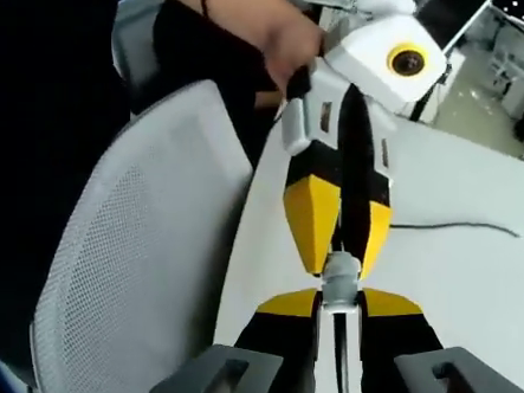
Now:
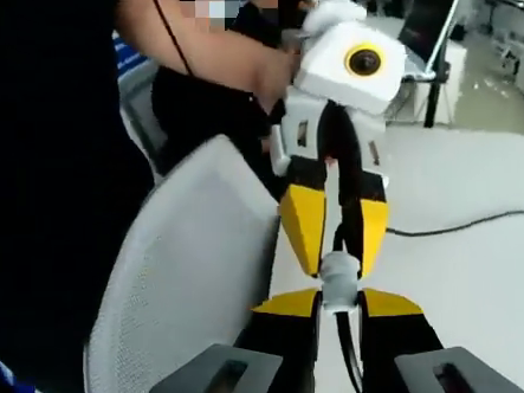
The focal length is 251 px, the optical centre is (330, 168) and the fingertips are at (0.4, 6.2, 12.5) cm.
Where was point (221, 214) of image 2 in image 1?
[194, 167]
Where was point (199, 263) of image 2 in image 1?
[161, 218]
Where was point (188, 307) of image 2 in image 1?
[144, 266]
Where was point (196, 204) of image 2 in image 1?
[169, 151]
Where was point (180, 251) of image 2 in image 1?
[143, 202]
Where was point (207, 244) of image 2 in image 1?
[172, 197]
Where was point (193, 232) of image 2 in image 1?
[160, 182]
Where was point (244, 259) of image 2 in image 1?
[208, 220]
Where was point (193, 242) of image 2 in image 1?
[158, 193]
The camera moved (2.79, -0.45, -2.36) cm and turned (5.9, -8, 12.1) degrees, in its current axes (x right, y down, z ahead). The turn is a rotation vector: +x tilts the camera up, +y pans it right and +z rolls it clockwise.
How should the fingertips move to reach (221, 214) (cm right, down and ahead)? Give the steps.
In image 1: (194, 167)
Lens distortion: too large to triangulate
Depth by eye ≈ 32.9 cm
Right of the camera ≈ -15.5 cm
Down from the camera ≈ 6.6 cm
Offset = (right, down, depth) - fingertips = (-15.5, 6.6, 32.9) - (0.4, 6.2, 12.5) = (-15.9, 0.4, 20.4) cm
Would the fingertips close on that exact spot? no
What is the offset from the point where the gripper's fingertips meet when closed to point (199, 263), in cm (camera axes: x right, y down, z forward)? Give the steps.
In image 1: (161, 218)
Lens distortion: too large to triangulate
Depth by eye ≈ 26.9 cm
Right of the camera ≈ -16.5 cm
Down from the camera ≈ 11.9 cm
Offset = (right, down, depth) - fingertips = (-16.5, 11.9, 26.9) - (0.4, 6.2, 12.5) = (-16.9, 5.7, 14.4) cm
Would the fingertips close on that exact spot? no
